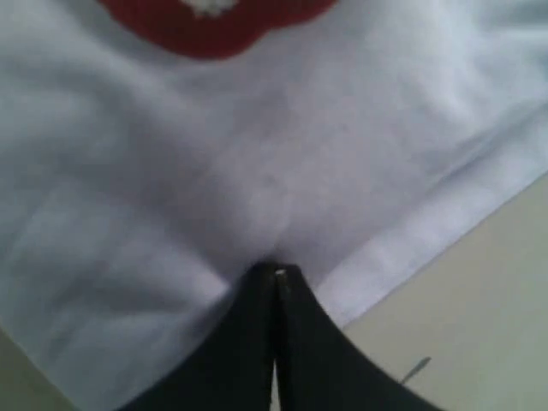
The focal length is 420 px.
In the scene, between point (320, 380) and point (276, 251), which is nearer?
point (320, 380)

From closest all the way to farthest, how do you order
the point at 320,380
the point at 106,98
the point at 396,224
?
the point at 320,380 → the point at 106,98 → the point at 396,224

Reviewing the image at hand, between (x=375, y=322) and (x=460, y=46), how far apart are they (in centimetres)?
9.2

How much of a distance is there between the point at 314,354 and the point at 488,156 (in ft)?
0.33

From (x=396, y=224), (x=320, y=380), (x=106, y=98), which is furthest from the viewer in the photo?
(x=396, y=224)

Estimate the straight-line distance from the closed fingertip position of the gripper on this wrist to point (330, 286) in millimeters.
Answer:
21

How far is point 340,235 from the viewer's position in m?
0.13

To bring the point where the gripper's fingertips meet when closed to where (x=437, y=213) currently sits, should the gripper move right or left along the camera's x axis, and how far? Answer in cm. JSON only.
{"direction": "right", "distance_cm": 5.3}

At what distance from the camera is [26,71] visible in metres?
0.10

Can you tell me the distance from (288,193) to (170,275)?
0.04 metres

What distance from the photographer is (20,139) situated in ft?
0.33

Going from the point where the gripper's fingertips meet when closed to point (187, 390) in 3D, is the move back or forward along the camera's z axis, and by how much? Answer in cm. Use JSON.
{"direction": "back", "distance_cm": 5.7}

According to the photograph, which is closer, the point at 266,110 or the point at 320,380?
the point at 320,380

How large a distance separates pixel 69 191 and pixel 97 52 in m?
0.03

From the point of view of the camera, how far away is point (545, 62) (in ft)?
0.45

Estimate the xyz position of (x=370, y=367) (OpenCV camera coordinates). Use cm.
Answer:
(1.6, 3.0, 7.1)

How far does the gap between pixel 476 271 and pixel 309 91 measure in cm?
8.8

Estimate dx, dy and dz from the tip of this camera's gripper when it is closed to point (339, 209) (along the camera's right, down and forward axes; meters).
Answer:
(0.019, -0.025, 0.007)

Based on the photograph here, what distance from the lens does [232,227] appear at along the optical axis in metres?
0.12

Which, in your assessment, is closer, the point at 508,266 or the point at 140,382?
the point at 140,382

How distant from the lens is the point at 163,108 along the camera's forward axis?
107 mm

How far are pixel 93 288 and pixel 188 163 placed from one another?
4.0 centimetres

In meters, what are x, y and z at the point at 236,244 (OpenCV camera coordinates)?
(-0.010, 0.016, 0.118)

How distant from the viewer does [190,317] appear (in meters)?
0.12

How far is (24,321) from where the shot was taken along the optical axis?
104mm

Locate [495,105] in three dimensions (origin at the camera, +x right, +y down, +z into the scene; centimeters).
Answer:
(7.0, -2.6, 13.5)

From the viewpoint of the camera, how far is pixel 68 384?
0.357ft
